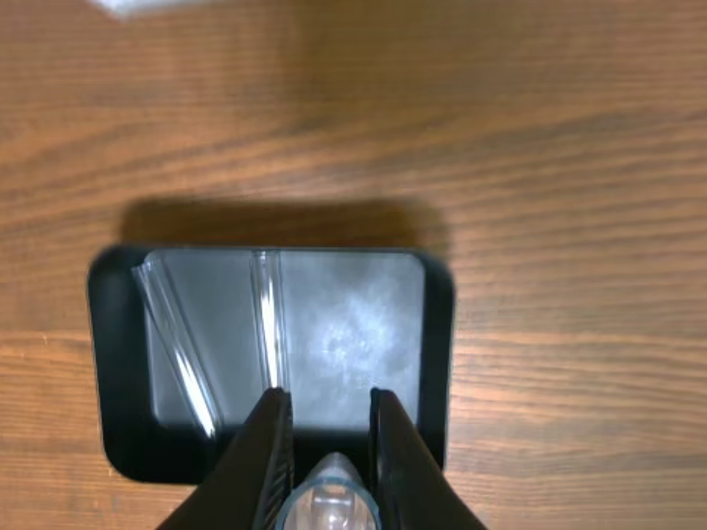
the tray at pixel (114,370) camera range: 25.3 cm.
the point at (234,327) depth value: 27.8 cm.
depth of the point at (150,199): 26.8 cm.
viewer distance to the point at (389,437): 8.0 cm.
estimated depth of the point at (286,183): 26.6 cm.
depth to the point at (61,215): 27.1 cm.
